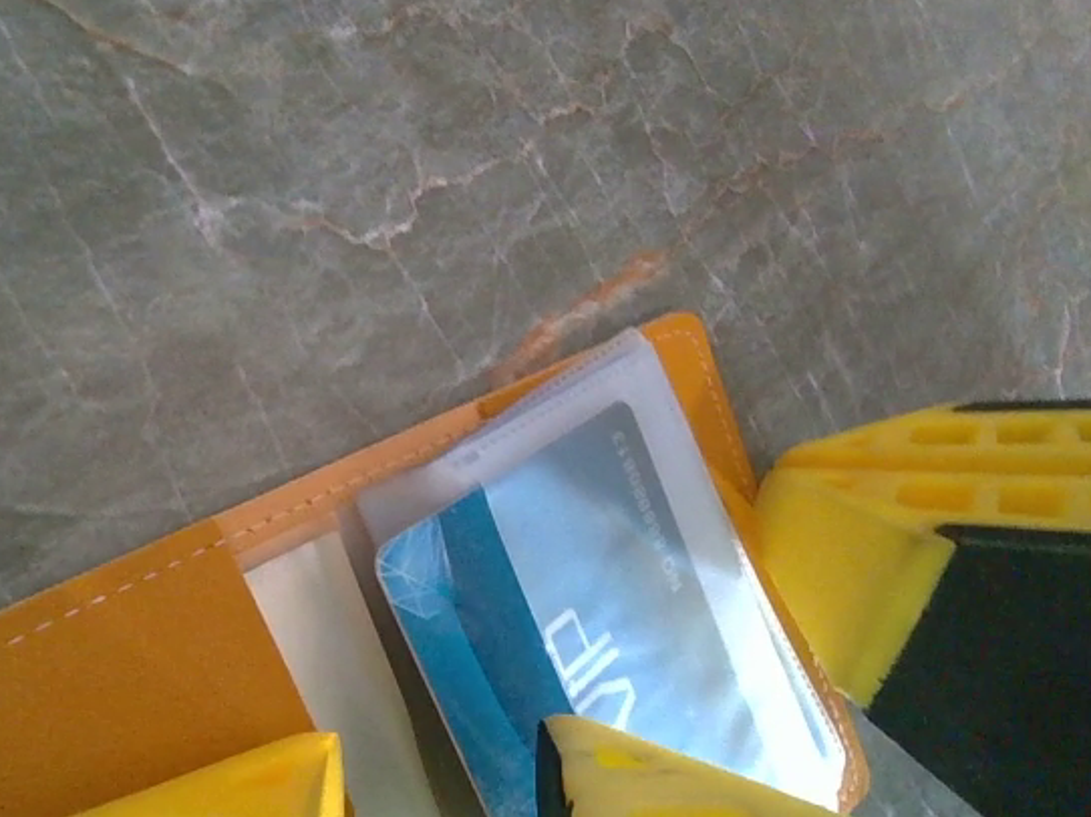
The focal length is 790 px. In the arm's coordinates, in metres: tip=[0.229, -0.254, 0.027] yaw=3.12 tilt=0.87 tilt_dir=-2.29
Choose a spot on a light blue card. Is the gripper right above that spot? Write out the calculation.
Light blue card: at (610, 588)
Spot straight below the gripper: (377, 744)
Gap right in the picture ≈ 0.032 m
Gap up in the picture ≈ 0.021 m
Picture right, in the arm's axes = (cos(yaw), sin(yaw)) = (cos(3.12), sin(3.12)) = (-1.000, 0.022)
Picture up, in the arm's axes = (-sin(yaw), cos(yaw)) = (-0.022, -1.000)
Move = gap right * picture right + gap up * picture up = 0.032 * (-1.000, 0.022) + 0.021 * (-0.022, -1.000) = (-0.032, -0.020) m
Goal = tip + move = (0.229, -0.254) + (-0.032, -0.020) = (0.197, -0.274) m
Length of the move = sqrt((-0.032)^2 + (-0.020)^2) = 0.038 m
Lined up (within 0.02 m)? 0.038 >= 0.02, so no
